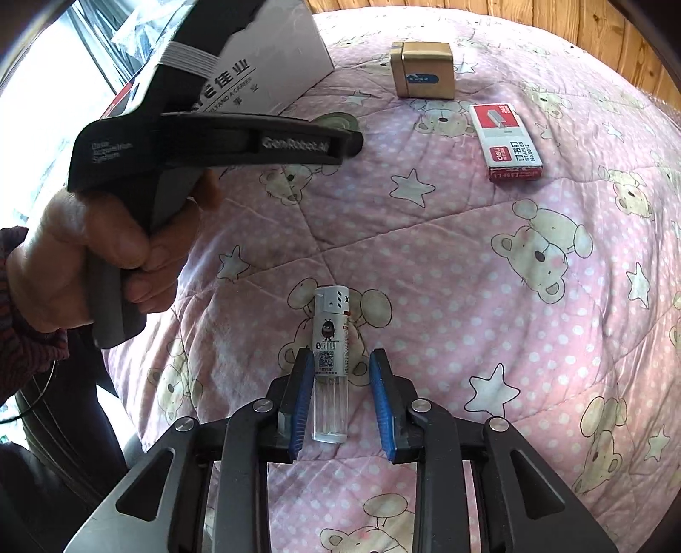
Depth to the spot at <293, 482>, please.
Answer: Roughly 13.5 cm from the viewpoint.
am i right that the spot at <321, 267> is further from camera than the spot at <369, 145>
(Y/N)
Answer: N
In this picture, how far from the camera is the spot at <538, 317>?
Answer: 12.5 cm from the camera.
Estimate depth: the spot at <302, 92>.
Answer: Close to 27.1 cm.
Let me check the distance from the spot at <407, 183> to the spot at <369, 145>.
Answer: Somewhere around 5.9 cm.
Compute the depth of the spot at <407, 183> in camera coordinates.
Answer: Estimated at 18.5 cm.
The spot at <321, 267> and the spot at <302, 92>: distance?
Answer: I'd say 26.1 cm.
